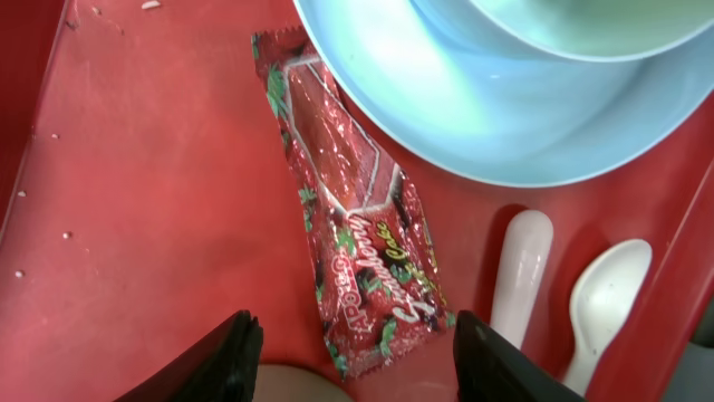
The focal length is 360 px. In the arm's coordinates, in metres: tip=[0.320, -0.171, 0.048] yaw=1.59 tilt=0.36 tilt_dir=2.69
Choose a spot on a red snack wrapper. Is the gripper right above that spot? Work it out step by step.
Red snack wrapper: at (357, 240)
Spot straight below the gripper: (333, 270)
Gap right in the image ≈ 0.009 m
Gap up in the image ≈ 0.013 m
Image right, in the arm's axes = (cos(yaw), sin(yaw)) = (cos(1.59), sin(1.59)) = (-0.019, 1.000)
Image up, in the arm's axes = (-sin(yaw), cos(yaw)) = (-1.000, -0.019)
Move = gap right * image right + gap up * image up = 0.009 * (-0.019, 1.000) + 0.013 * (-1.000, -0.019) = (-0.013, 0.009) m
Goal = tip + move = (0.320, -0.171) + (-0.013, 0.009) = (0.307, -0.162) m
Distance to move = sqrt((-0.013)^2 + 0.009^2) = 0.016 m
Lined up (within 0.02 m)? 0.016 < 0.02, so yes
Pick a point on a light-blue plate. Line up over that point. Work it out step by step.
Light-blue plate: at (469, 106)
Spot straight below the gripper: (333, 270)
Gap right in the image ≈ 0.054 m
Gap up in the image ≈ 0.066 m
Image right, in the arm's axes = (cos(yaw), sin(yaw)) = (cos(1.59), sin(1.59)) = (-0.019, 1.000)
Image up, in the arm's axes = (-sin(yaw), cos(yaw)) = (-1.000, -0.019)
Move = gap right * image right + gap up * image up = 0.054 * (-0.019, 1.000) + 0.066 * (-1.000, -0.019) = (-0.067, 0.053) m
Goal = tip + move = (0.320, -0.171) + (-0.067, 0.053) = (0.253, -0.118) m
Distance to move = sqrt((-0.067)^2 + 0.053^2) = 0.085 m
Already lined up (within 0.02 m)? 0.085 >= 0.02, so no
